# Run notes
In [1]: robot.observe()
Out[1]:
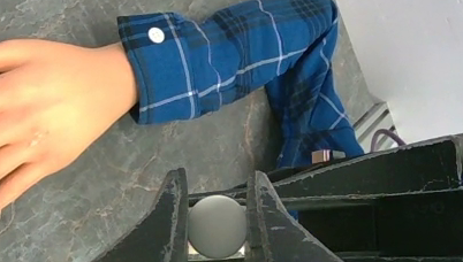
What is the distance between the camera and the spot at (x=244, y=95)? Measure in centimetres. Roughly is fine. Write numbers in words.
forty-nine centimetres
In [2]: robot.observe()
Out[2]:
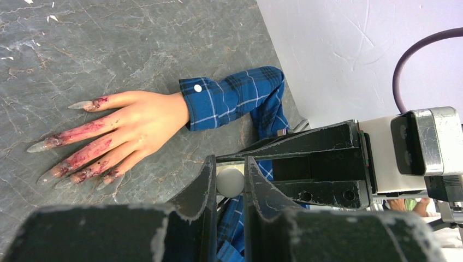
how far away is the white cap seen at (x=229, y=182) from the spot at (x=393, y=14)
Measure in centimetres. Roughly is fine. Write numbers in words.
seventy centimetres
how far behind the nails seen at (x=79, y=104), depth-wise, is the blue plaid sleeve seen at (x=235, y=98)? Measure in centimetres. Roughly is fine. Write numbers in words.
eighteen centimetres
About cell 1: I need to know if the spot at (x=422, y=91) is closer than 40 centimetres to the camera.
no
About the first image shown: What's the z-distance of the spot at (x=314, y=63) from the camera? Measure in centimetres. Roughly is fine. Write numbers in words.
fifty-five centimetres
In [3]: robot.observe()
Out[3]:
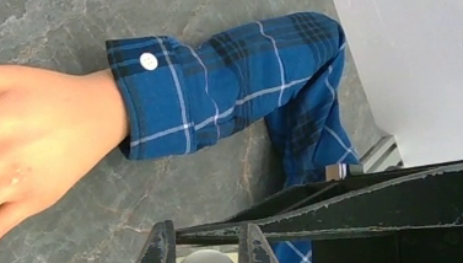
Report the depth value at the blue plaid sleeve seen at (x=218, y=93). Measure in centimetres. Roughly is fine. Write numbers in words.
forty-one centimetres
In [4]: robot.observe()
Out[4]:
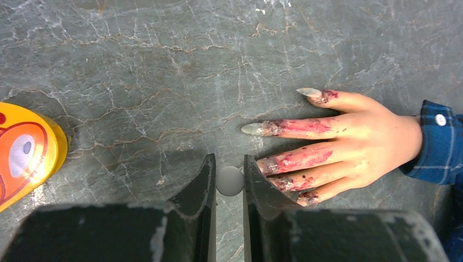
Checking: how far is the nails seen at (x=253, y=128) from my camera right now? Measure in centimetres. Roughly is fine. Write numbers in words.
seventeen centimetres
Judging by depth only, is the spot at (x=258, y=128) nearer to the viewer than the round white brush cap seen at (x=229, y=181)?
no
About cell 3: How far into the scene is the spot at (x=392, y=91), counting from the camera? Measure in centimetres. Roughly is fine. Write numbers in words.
seventy-nine centimetres
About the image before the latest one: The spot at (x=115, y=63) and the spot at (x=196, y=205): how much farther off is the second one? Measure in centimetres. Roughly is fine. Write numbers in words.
nine centimetres
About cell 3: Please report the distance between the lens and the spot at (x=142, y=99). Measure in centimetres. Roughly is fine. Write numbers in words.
thirty-five centimetres
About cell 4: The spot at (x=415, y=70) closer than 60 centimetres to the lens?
yes
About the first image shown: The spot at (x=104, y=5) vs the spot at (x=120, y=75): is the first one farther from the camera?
yes
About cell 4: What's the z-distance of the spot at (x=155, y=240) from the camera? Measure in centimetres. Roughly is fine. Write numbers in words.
three centimetres
